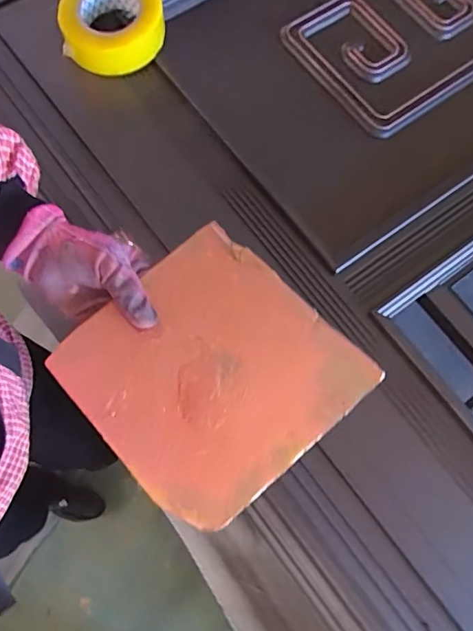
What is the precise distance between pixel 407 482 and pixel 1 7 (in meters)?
0.767

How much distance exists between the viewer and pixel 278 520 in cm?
47.6

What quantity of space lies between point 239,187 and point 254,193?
19 mm

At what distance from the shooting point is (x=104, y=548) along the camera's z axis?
1137mm

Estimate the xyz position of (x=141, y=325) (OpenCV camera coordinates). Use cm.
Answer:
(-7.0, 0.8, 35.5)

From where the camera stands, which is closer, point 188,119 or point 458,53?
point 188,119

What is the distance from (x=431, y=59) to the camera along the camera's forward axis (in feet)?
2.505

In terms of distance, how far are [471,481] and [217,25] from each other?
722 mm

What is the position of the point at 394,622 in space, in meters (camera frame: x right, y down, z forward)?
(0.153, 0.297, 0.469)

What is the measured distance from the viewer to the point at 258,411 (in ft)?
1.149

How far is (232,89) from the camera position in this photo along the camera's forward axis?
811 mm

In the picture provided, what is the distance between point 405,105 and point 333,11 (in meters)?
0.168

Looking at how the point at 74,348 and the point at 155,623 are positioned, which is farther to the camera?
the point at 155,623

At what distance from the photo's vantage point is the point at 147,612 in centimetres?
110.6

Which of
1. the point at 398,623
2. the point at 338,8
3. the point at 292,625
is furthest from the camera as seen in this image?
the point at 338,8

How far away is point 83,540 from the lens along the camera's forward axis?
1.132 m

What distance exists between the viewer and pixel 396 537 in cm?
51.6

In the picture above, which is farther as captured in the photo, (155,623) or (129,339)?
(155,623)

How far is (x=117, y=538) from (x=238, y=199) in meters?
0.924

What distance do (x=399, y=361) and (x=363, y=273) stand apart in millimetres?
120

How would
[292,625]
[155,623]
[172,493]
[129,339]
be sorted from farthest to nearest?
[155,623], [292,625], [129,339], [172,493]

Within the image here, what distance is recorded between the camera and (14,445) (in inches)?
17.69

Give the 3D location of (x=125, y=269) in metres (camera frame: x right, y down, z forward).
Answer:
(-0.081, -0.033, 0.355)
